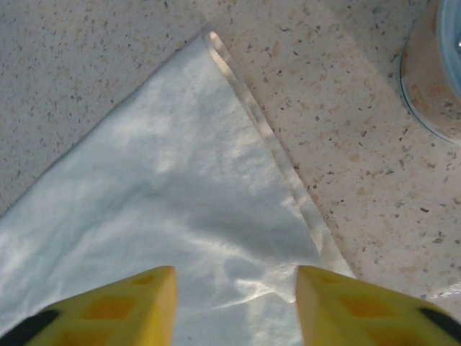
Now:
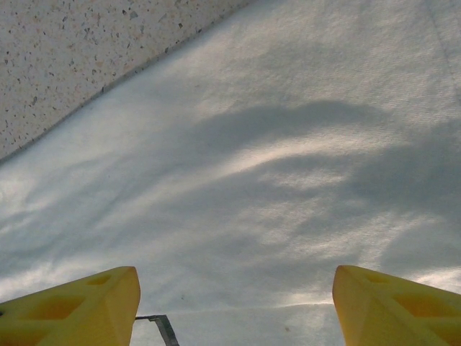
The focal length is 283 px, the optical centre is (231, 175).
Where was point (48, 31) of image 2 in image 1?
[22, 119]
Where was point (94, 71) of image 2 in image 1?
[58, 143]
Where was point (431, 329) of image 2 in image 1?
on the gripper
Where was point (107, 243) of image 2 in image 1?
[88, 280]
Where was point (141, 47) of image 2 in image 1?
[88, 121]
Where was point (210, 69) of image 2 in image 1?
[137, 130]
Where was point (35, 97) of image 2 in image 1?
[18, 171]
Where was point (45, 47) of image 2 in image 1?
[21, 131]
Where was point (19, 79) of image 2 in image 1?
[5, 159]
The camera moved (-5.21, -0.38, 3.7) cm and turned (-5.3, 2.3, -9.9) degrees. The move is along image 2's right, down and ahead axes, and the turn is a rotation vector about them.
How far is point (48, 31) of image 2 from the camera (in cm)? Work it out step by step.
Same point in image 1: (22, 119)
Lens distortion: small
Corrected for the turn = (22, 119) rotated by (5.3, -2.3, 9.9) degrees = (13, 50)
Shift in x = 13 - 48 = -35 px
Pixels from centre = 13 - 231 = -218 px
Depth = (focal length × move right - pixels from centre × move ahead) / shift = (283 × (-5.21) - (-218) × 3.7) / (-35) = (-1474.43 - (-806.6)) / (-35) = -667.83 / (-35) = 19.1 cm
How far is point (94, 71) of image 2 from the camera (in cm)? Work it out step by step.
Same point in image 1: (58, 143)
Lens distortion: small
Corrected for the turn = (58, 143) rotated by (5.3, -2.3, 9.9) degrees = (49, 83)
Shift in x = 49 - 94 = -45 px
Pixels from centre = 49 - 231 = -182 px
Depth = (focal length × move right - pixels from centre × move ahead) / shift = (283 × (-5.21) - (-182) × 3.7) / (-45) = (-1474.43 - (-673.4)) / (-45) = -801.03 / (-45) = 17.8 cm
